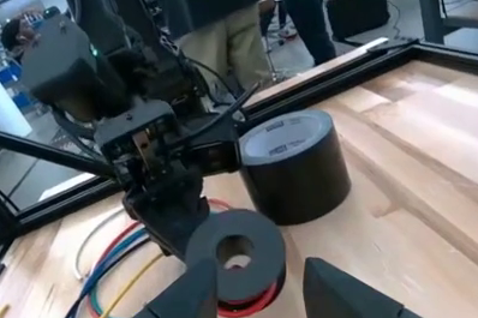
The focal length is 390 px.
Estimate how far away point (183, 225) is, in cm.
30.0
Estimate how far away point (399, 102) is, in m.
0.509
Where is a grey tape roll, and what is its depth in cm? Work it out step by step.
Position in the image: (296, 178)
Opposite edges: (245, 182), (342, 154)
Apparent size = √((342 - 245)² + (182 - 154)²) = 101 px
Actual size ≈ 10.0 cm
Distance = focal length · actual size / apparent size = 390 · 10.0 / 101 = 38.6 cm
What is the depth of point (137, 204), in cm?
29.4
